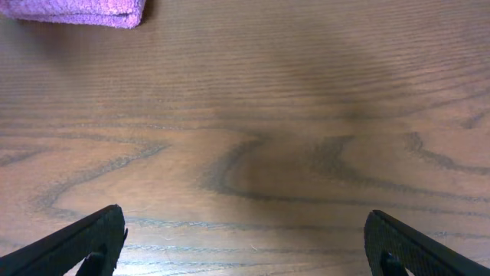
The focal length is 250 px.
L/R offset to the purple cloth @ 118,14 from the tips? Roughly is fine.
12 centimetres to the left
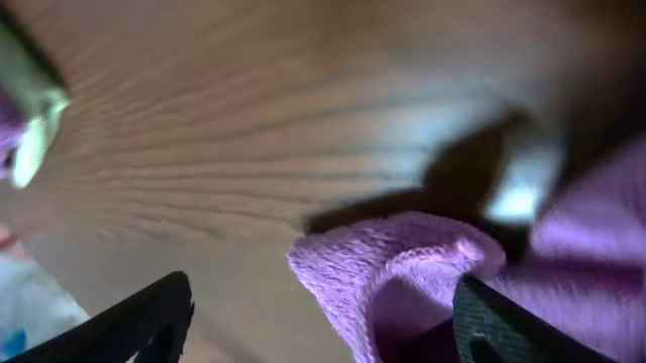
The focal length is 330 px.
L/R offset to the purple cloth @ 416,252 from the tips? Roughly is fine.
3 centimetres to the right
